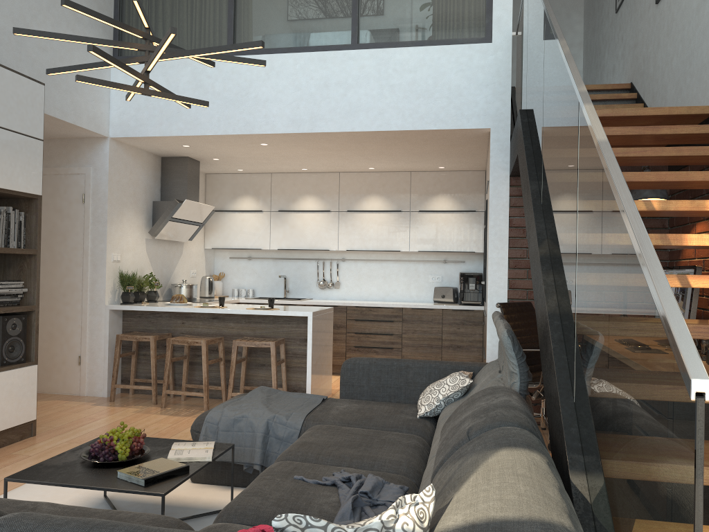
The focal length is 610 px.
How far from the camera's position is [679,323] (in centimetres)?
95

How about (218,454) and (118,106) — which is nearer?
(218,454)

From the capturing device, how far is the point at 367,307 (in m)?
7.03

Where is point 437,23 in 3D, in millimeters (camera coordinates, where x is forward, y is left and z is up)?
(5166, -696, 2042)

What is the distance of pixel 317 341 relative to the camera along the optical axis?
5.48 m

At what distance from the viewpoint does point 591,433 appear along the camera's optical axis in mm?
1594

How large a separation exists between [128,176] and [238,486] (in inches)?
147

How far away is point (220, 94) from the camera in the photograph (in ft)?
18.0

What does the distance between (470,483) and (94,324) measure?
5.04m

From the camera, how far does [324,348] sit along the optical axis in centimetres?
574

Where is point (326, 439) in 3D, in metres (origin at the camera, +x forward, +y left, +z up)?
(2.87, 0.13, -0.81)

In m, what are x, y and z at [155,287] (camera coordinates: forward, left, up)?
(6.24, 2.02, -0.22)

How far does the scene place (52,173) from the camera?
5.79 m

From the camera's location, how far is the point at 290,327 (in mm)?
5559

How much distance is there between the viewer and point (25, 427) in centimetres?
424

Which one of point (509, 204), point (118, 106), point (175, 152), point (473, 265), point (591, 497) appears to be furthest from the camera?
point (473, 265)

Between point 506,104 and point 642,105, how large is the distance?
1.42 m

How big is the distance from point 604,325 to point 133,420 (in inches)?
166

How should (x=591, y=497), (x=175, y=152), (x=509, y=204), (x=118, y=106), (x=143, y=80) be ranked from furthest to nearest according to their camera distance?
(x=175, y=152) > (x=118, y=106) > (x=509, y=204) > (x=143, y=80) > (x=591, y=497)

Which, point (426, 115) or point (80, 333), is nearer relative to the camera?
point (426, 115)

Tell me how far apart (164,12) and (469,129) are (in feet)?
9.87

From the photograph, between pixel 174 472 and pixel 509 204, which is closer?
pixel 174 472

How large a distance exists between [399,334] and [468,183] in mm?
1905
